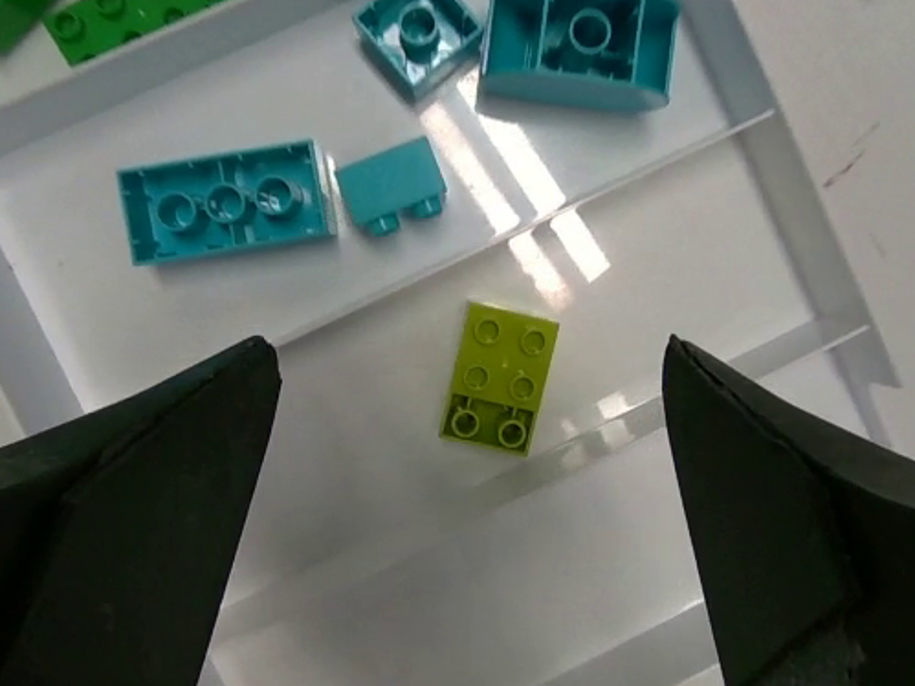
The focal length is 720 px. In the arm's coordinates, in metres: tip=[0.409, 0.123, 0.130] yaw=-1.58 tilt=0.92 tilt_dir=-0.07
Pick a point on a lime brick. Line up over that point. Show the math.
Lime brick: pixel (501, 375)
Where the gripper would land: (456, 332)
Offset right in the picture ≈ 0.015 m
Offset up in the picture ≈ -0.015 m
Picture right, in the arm's axes = (cos(yaw), sin(yaw)) = (cos(-1.58), sin(-1.58)) = (-0.009, -1.000)
Picture up, in the arm's axes = (-sin(yaw), cos(yaw)) = (1.000, -0.009)
Move = offset right × picture right + offset up × picture up = 0.015 × (-0.009, -1.000) + (-0.015) × (1.000, -0.009) = (-0.015, -0.015) m
Goal = tip + move = (0.409, 0.123) + (-0.015, -0.015) = (0.394, 0.108) m
Length of the move = √((-0.015)² + (-0.015)²) = 0.021 m
Lined up already (within 0.02 m)? 0.021 ≥ 0.02, so no
